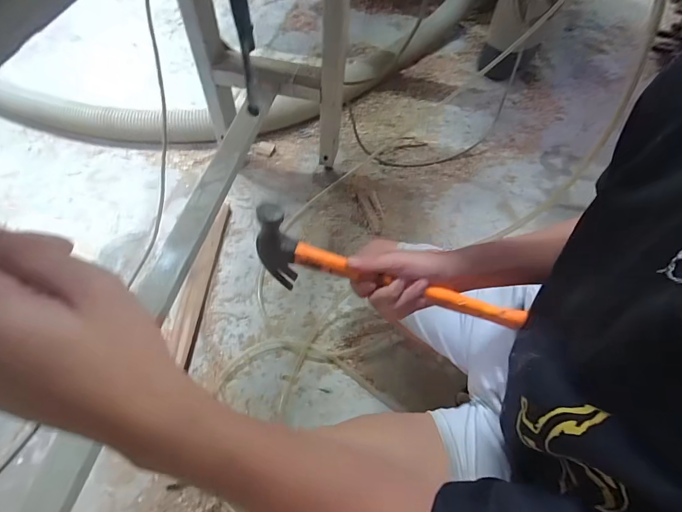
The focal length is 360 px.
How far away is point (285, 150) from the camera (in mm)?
1123

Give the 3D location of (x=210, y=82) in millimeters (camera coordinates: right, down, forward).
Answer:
(-302, -401, 840)

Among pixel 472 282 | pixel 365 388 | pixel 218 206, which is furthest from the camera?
pixel 365 388

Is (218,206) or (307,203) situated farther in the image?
(307,203)

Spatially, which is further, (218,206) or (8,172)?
(8,172)

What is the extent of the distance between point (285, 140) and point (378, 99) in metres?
0.366

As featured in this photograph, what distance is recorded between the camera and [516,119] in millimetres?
1226

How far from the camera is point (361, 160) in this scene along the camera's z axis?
3.684ft

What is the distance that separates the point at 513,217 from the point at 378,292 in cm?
76.7

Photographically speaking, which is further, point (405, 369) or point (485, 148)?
point (485, 148)

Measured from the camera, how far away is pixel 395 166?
1.111 meters

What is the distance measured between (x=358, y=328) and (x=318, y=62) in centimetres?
106.4

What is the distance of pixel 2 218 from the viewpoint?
1.037 m

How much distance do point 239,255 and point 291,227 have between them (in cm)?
15.5

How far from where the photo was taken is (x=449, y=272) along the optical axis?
41.1 centimetres

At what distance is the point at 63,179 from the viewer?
1.050 meters

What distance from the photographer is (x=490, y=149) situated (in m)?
1.159

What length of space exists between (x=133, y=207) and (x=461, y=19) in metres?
1.385

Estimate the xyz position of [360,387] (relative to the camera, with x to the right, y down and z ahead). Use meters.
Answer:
(0.043, 0.282, 0.781)

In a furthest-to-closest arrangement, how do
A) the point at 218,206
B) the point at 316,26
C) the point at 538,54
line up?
the point at 316,26 → the point at 538,54 → the point at 218,206

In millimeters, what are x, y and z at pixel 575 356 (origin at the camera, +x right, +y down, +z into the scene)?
(180, 77, 280)

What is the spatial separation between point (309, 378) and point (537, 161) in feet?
3.134

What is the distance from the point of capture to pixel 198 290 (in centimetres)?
87.1
